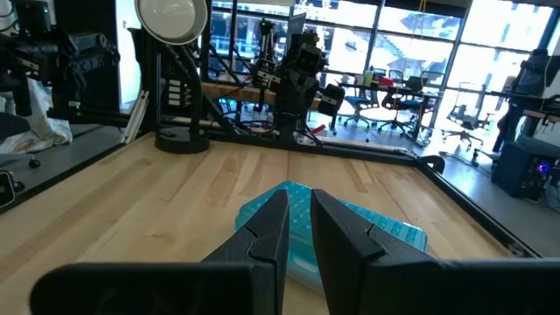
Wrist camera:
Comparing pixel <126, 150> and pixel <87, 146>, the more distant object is pixel <87, 146>.
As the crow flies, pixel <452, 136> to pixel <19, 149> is 4.81 m.
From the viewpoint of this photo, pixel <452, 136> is 3.87 m away.
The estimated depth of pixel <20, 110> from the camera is 0.66 m.
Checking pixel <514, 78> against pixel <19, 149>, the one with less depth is pixel <19, 149>.
